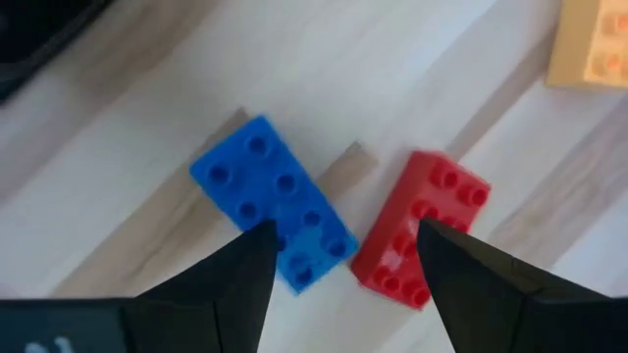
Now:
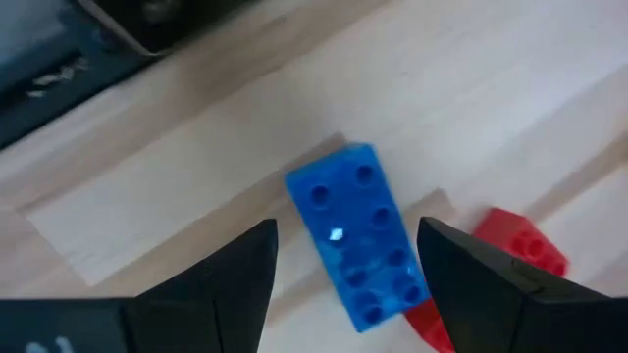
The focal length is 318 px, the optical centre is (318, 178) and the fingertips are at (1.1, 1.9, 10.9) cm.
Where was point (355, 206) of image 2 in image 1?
[259, 178]
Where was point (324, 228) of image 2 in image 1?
[235, 204]
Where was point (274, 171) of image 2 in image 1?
[182, 162]
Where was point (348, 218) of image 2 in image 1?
[256, 190]
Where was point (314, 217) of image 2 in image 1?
[223, 196]
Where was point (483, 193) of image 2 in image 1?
[401, 138]
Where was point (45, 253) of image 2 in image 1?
out of view
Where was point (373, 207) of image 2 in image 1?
[275, 175]
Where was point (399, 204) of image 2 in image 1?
[311, 166]
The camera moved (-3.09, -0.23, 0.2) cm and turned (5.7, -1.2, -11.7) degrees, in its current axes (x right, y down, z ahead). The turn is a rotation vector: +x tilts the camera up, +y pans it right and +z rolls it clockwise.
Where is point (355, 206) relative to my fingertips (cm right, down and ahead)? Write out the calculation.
In image 1: (259, 178)
Lens distortion: small
Without the rotation = (259, 178) rotated by (-5.7, 1.2, 11.7) degrees = (264, 198)
Parallax in x = 264 − 355 = -91 px
Pixels from centre = 264 − 318 = -54 px
Depth = (focal length × move right − pixels from centre × move ahead) / parallax = (318 × (-3.09) − (-54) × 0.2) / (-91) = (-982.62 − (-10.8)) / (-91) = -971.82 / (-91) = 10.7 cm
Right of the camera = (x − centre x) × depth / focal length = (355 − 318) × 10.7 / 318 = 1.2 cm
Down from the camera = (y − centre y) × depth / focal length = (206 − 178) × 10.7 / 318 = 0.9 cm
Offset = (right, down, depth) − fingertips = (1.2, 0.9, 10.7) − (1.1, 1.9, 10.9) = (0.1, -1.0, -0.2) cm
Would the fingertips close on that exact spot? yes
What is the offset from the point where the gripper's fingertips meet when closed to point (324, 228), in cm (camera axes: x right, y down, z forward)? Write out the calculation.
In image 1: (235, 204)
Lens distortion: small
Without the rotation = (235, 204) rotated by (-5.7, 1.2, 11.7) degrees = (234, 219)
Parallax in x = 234 − 324 = -90 px
Pixels from centre = 234 − 318 = -84 px
Depth = (focal length × move right − pixels from centre × move ahead) / parallax = (318 × (-3.09) − (-84) × 0.2) / (-90) = (-982.62 − (-16.8)) / (-90) = -965.82 / (-90) = 10.7 cm
Right of the camera = (x − centre x) × depth / focal length = (324 − 318) × 10.7 / 318 = 0.2 cm
Down from the camera = (y − centre y) × depth / focal length = (228 − 178) × 10.7 / 318 = 1.7 cm
Offset = (right, down, depth) − fingertips = (0.2, 1.7, 10.7) − (1.1, 1.9, 10.9) = (-0.9, -0.2, -0.2) cm
Would the fingertips close on that exact spot? yes
